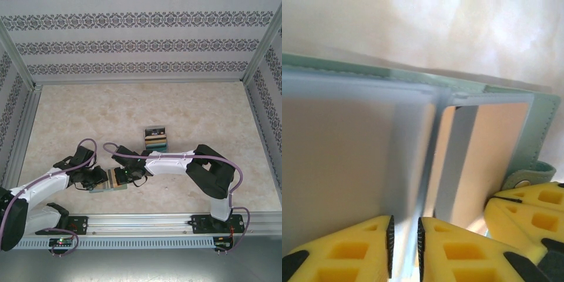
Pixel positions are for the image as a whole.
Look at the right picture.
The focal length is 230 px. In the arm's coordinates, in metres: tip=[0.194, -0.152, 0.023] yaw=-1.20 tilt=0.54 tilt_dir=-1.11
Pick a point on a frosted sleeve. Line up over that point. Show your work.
Frosted sleeve: at (338, 165)
Where the gripper would land: (398, 217)
Gap right in the picture ≈ -0.023 m
Gap up in the picture ≈ 0.032 m
Picture right, in the arm's axes = (cos(yaw), sin(yaw)) = (cos(-1.20), sin(-1.20)) = (0.362, -0.932)
Picture up, in the arm's axes = (-sin(yaw), cos(yaw)) = (0.932, 0.362)
Move = gap right * picture right + gap up * picture up = -0.023 * (0.362, -0.932) + 0.032 * (0.932, 0.362) = (0.021, 0.033) m
New position = tip + move = (0.194, -0.152) + (0.021, 0.033) = (0.215, -0.119) m
Length of the move = sqrt(0.021^2 + 0.033^2) = 0.039 m
Lined up before the move (within 0.02 m)? 0.039 >= 0.02, so no
